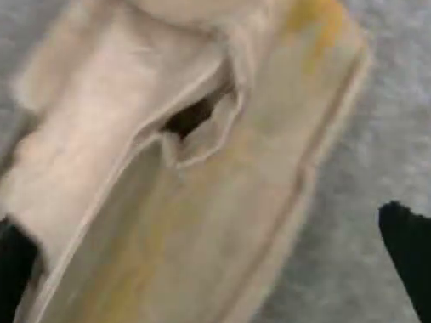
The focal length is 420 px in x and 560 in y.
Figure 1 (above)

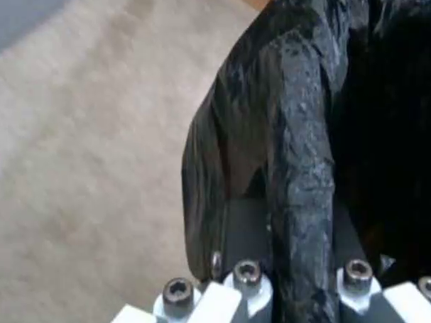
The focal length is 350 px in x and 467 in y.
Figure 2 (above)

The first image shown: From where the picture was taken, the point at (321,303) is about 5 inches away.
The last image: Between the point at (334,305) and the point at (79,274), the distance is 15 inches.
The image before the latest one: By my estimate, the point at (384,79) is 5 inches from the camera.
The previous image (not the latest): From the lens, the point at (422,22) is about 6 inches away.
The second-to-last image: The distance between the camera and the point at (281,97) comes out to 5 inches.
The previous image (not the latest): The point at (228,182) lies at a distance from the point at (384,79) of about 2 inches.
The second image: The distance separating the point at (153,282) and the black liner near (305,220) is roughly 15 inches.
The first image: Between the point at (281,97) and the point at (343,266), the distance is 2 inches.
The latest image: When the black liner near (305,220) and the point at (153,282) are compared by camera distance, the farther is the point at (153,282).
